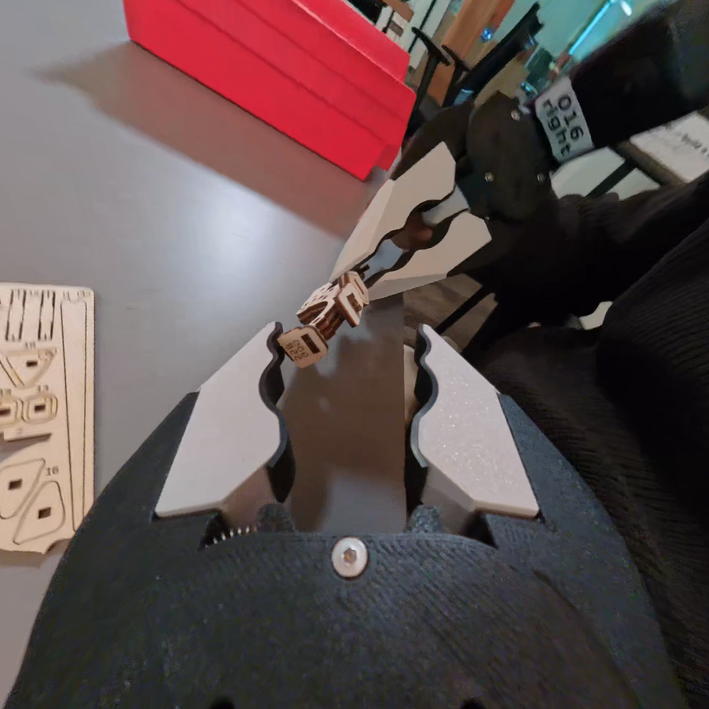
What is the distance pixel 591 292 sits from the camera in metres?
0.33

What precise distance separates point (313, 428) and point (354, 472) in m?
0.03

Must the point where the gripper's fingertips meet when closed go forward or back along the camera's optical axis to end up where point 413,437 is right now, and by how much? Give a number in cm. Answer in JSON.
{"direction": "back", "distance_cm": 7.3}

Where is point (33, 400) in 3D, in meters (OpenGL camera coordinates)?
(-0.129, -0.018, -0.119)

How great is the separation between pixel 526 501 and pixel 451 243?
0.502ft

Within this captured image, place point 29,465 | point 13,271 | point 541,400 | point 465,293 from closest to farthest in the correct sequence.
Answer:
point 29,465, point 13,271, point 541,400, point 465,293

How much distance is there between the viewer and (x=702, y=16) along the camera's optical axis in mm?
104

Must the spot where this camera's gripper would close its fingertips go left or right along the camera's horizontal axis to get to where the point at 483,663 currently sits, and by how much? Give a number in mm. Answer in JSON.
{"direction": "right", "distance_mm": 17}

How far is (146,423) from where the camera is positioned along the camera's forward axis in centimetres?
13.5

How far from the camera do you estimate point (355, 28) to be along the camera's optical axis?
15.54 inches

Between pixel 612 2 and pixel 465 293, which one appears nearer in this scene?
pixel 465 293

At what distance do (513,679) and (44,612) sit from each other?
70 millimetres

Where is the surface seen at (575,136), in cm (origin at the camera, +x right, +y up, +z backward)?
(12.3, 12.1, -16.5)

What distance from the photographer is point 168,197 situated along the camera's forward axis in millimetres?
211

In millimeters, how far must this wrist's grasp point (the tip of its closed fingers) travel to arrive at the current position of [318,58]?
296

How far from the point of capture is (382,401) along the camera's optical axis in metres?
0.21

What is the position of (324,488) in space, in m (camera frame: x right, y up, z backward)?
(-0.016, -0.071, -0.157)

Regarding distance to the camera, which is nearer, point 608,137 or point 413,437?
point 413,437

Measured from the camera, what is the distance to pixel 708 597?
12.6 cm

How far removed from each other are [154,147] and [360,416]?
0.850 ft

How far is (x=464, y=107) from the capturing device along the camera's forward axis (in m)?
0.17

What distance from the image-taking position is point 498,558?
0.05 m

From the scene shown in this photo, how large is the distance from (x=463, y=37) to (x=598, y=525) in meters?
2.91

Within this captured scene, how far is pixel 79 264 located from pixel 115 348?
0.05m

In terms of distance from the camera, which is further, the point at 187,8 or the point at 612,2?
the point at 612,2

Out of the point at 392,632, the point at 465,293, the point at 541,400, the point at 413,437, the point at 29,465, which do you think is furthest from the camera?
the point at 465,293

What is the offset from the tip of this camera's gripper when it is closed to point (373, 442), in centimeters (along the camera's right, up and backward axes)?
(1.2, -6.9, -3.3)
